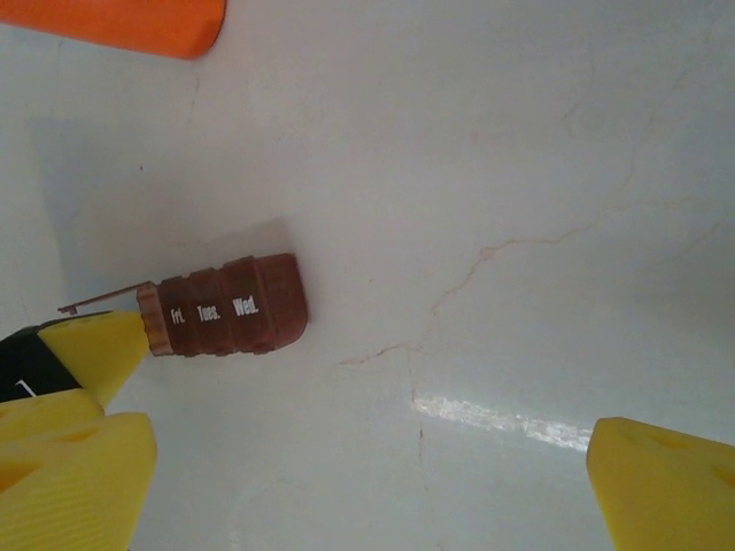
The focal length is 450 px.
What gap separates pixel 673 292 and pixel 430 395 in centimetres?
8.6

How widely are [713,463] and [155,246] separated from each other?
273mm

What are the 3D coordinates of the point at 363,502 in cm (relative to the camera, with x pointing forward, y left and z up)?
(20.0, 0.1, -10.1)

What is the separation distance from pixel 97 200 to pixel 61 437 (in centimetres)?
27.6

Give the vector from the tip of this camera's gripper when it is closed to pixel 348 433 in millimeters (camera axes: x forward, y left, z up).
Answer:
(103, 9, -35)

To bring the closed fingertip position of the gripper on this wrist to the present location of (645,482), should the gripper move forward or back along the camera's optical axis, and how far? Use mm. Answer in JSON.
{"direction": "back", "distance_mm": 18}

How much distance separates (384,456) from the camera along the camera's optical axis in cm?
18.6

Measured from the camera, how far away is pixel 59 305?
39.4 centimetres

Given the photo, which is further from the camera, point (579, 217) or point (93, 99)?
point (93, 99)

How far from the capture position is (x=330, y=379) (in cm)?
19.7

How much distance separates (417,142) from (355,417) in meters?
0.115

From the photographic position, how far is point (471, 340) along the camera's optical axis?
151 mm

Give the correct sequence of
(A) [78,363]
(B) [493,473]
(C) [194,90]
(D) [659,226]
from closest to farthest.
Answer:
(D) [659,226], (B) [493,473], (C) [194,90], (A) [78,363]

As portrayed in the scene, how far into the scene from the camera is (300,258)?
19.4cm

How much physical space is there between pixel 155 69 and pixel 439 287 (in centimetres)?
19.3

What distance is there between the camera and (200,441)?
281 mm

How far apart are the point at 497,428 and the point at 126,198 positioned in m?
0.253

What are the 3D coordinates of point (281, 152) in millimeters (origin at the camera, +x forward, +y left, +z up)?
(189, 35, 52)

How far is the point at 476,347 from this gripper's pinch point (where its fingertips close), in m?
0.068

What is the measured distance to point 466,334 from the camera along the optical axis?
0.499ft

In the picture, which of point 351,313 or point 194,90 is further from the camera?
point 194,90

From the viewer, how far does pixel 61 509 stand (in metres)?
0.067

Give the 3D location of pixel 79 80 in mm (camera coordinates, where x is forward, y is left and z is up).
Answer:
(289, 185, 126)

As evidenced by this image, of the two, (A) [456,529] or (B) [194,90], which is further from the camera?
(B) [194,90]

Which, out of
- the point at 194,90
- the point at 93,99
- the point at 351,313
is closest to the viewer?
the point at 351,313

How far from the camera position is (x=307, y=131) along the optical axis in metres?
0.178

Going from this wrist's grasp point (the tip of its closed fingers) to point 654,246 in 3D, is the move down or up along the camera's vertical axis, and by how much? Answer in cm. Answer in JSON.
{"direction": "up", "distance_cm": 4.1}
